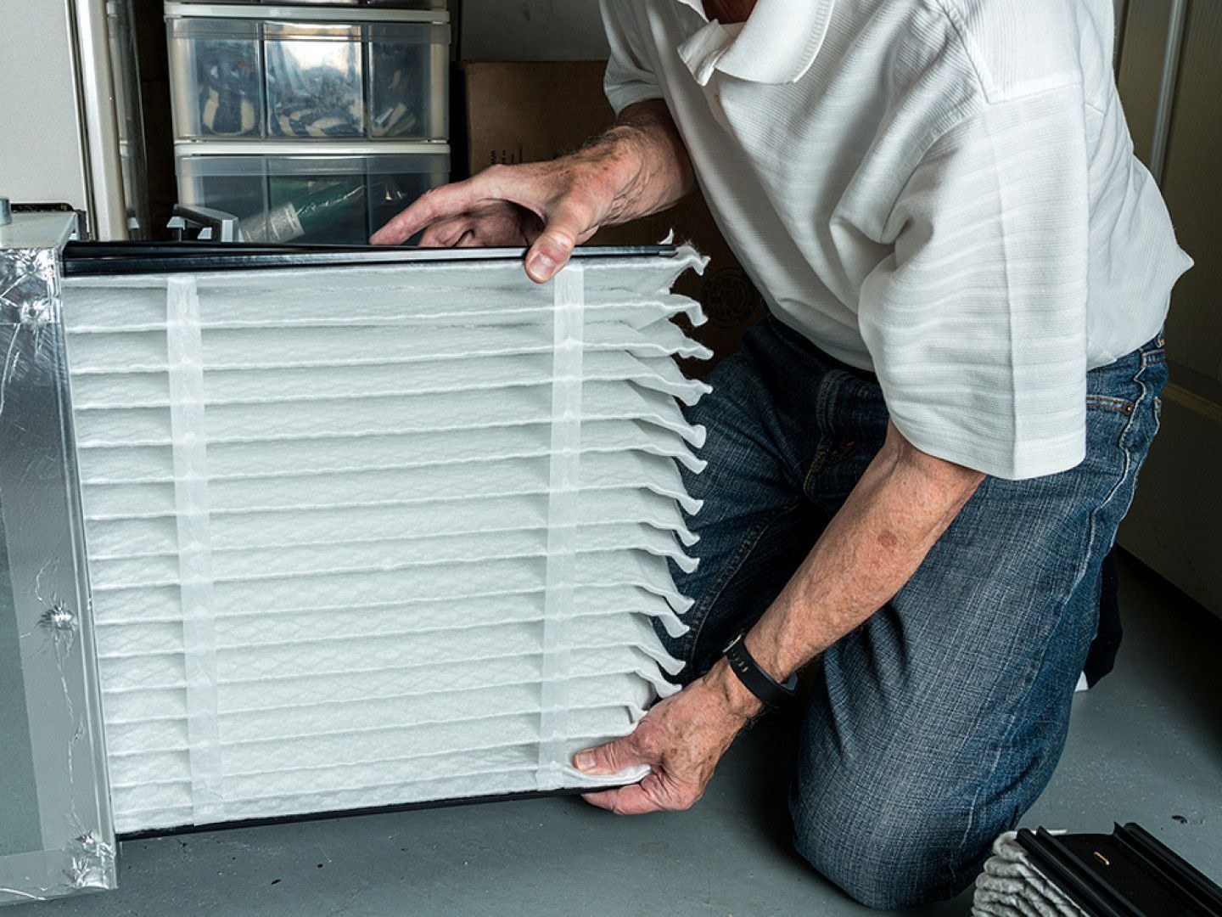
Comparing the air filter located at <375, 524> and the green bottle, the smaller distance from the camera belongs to the air filter.
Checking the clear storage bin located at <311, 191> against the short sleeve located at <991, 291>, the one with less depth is the short sleeve.
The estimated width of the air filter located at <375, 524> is 1.4 ft.
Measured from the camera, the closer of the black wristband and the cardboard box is the black wristband.
